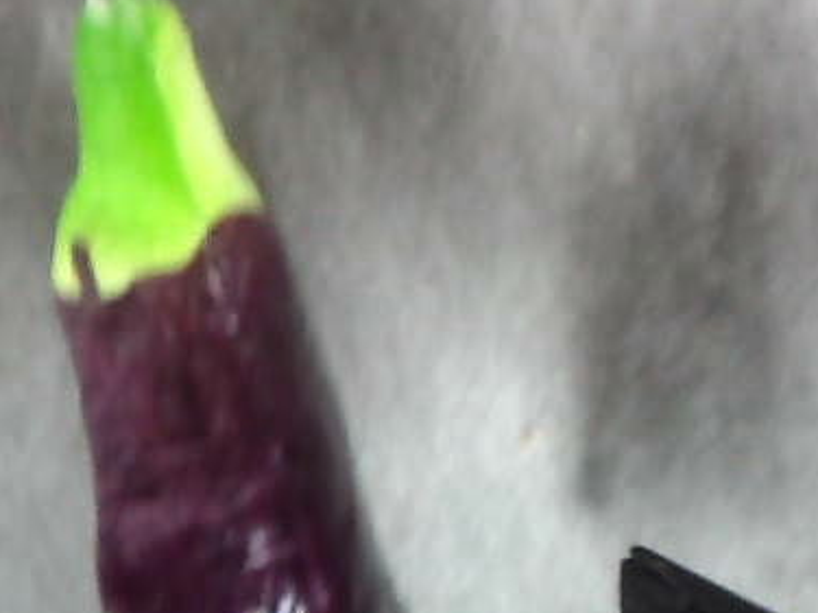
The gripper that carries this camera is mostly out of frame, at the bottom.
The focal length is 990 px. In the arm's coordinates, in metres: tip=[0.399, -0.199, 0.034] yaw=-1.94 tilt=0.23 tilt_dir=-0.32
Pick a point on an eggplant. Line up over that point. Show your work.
Eggplant: pixel (243, 601)
Where the gripper would land: (290, 585)
Error right in the picture ~ -0.006 m
Error up in the picture ~ 0.001 m
Picture right, in the arm's axes = (cos(yaw), sin(yaw)) = (cos(-1.94), sin(-1.94)) = (-0.361, -0.933)
Picture up, in the arm's axes = (-sin(yaw), cos(yaw)) = (0.933, -0.361)
Move = error right * picture right + error up * picture up = -0.006 * (-0.361, -0.933) + 0.001 * (0.933, -0.361) = (0.003, 0.005) m
New position = tip + move = (0.399, -0.199) + (0.003, 0.005) = (0.402, -0.194) m
Distance to move = sqrt(0.003**2 + 0.005**2) = 0.006 m
Lined up to begin with (within 0.02 m)? 0.006 < 0.02, so yes
